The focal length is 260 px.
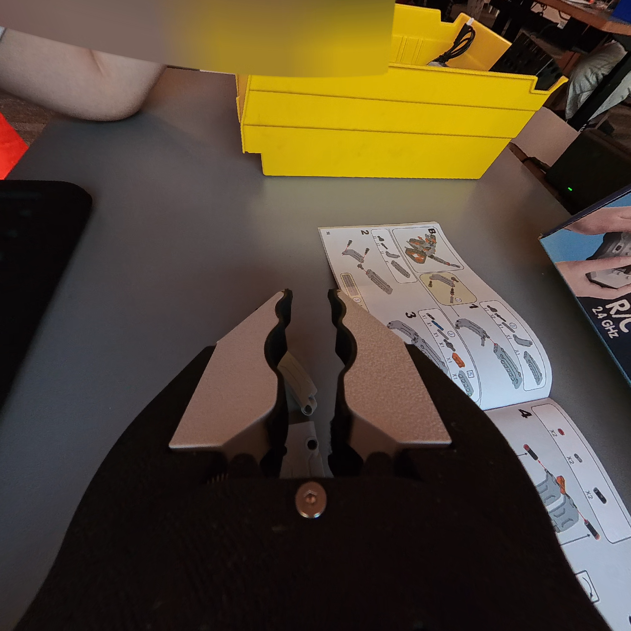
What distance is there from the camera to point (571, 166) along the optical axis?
31.8 centimetres

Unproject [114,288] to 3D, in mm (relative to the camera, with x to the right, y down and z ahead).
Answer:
(-143, -19, 189)

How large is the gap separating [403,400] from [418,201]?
27.5 centimetres

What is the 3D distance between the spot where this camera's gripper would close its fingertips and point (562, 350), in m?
0.204

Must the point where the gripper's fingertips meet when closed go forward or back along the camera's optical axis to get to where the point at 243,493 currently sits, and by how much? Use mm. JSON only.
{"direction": "back", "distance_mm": 102}

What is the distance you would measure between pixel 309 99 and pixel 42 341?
10.26 inches

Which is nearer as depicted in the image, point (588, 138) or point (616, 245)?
point (616, 245)

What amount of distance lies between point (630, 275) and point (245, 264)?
0.272 m

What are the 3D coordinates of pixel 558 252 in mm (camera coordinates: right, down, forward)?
(199, -52, 217)

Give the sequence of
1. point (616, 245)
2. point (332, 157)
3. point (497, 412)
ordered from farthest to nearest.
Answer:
1. point (332, 157)
2. point (616, 245)
3. point (497, 412)

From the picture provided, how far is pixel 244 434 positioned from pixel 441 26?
52.6 cm

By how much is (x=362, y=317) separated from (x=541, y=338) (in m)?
0.189

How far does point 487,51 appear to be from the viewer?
31.0 centimetres

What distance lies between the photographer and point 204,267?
20.8cm

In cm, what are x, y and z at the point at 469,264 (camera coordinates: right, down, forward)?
(14.2, -4.8, 24.5)

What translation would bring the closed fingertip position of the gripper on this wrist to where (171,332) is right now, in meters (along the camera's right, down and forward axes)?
(-0.094, 0.025, 0.023)

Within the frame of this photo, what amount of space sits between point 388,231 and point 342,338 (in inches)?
7.39

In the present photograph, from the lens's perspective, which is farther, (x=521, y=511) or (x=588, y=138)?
(x=588, y=138)

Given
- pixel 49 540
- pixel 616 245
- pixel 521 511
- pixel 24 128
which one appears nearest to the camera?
pixel 521 511

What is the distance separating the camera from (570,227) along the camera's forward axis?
215mm

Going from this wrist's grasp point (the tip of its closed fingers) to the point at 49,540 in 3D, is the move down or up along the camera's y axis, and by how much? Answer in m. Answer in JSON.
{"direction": "down", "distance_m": 0.113}

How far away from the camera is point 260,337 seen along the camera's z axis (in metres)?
0.099

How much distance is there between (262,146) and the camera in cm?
25.0

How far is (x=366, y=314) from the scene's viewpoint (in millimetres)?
113

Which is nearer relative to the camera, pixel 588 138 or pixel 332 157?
pixel 332 157

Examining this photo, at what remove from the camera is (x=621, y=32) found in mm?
1228

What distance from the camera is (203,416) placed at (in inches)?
2.76
